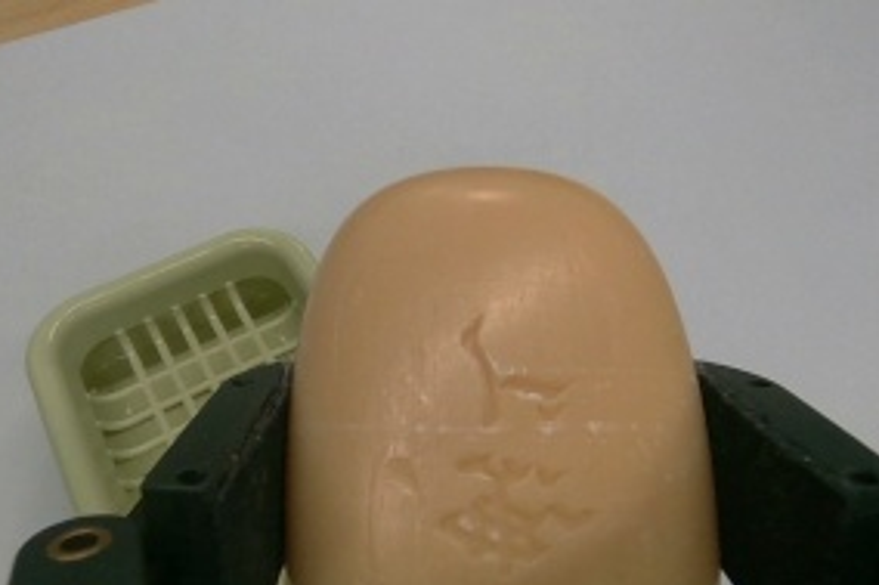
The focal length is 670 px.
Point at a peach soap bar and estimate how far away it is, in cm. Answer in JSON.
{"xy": [506, 524], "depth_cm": 7.4}
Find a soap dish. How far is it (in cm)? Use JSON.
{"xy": [143, 342], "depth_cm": 20.1}
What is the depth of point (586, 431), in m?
0.078
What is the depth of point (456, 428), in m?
0.078
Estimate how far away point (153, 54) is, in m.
0.289
